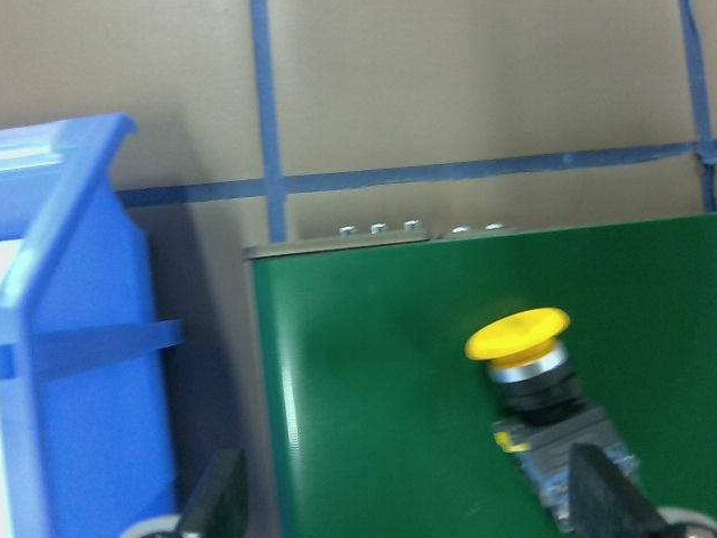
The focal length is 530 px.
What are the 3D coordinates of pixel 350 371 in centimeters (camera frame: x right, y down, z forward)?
(-0.3, 4.3, 22.1)

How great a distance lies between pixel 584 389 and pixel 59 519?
19.6cm

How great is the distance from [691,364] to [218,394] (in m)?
0.229

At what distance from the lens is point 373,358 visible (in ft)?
0.725

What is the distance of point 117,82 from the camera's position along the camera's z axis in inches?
11.77

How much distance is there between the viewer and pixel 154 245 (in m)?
0.294

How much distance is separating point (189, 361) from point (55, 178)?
11.5 centimetres

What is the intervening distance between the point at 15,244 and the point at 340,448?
193 mm

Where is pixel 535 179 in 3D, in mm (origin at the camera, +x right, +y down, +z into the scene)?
(98, -50, 294)

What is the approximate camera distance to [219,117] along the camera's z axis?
297 millimetres

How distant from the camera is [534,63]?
29.7cm

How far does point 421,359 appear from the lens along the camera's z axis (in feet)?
0.724

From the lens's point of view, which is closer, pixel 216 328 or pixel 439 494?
pixel 439 494

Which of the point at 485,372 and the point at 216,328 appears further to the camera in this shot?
the point at 216,328

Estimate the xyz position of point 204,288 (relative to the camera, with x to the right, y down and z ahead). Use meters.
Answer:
(-0.085, 0.011, 0.293)

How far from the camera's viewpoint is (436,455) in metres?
0.218

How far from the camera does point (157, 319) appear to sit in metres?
0.292

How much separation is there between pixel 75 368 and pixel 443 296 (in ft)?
0.461

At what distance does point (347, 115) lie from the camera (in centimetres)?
29.7

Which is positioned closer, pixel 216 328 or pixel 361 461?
pixel 361 461

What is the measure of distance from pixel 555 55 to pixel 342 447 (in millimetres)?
241
